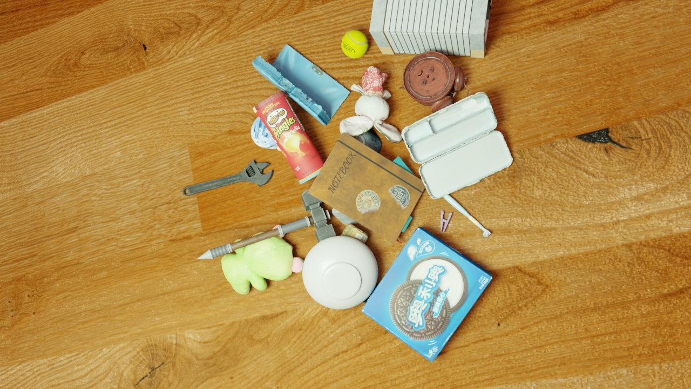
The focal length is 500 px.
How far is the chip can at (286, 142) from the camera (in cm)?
120.2
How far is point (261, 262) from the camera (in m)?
1.18
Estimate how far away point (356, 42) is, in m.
1.19
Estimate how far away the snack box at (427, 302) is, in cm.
112.2
